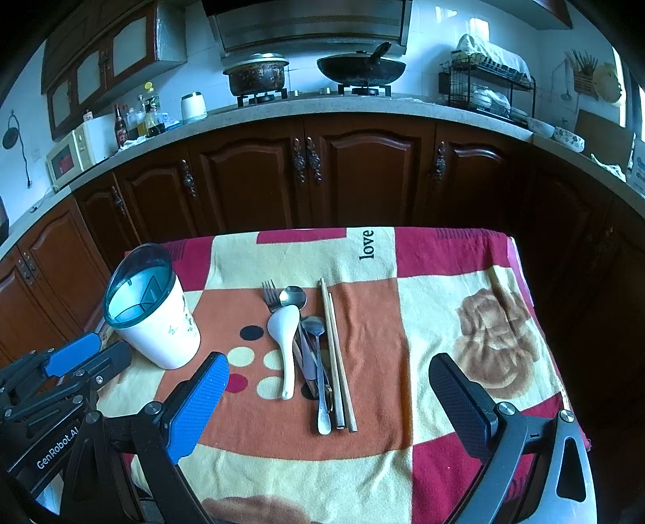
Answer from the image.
the depth at the point at (186, 250)? Tell me briefly.

17.6 in from the camera.

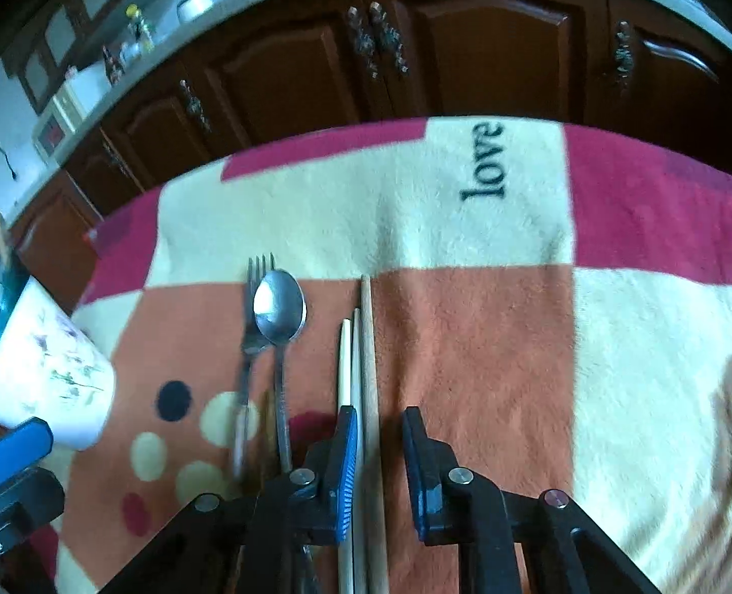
the depth at the point at (210, 374)? Tell me briefly.

6.5 in from the camera.

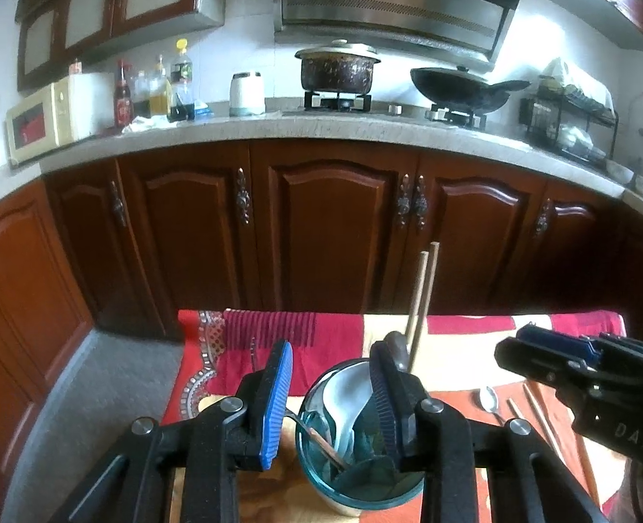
the depth at the point at (236, 80)? Tell me briefly.

28.0 in from the camera.

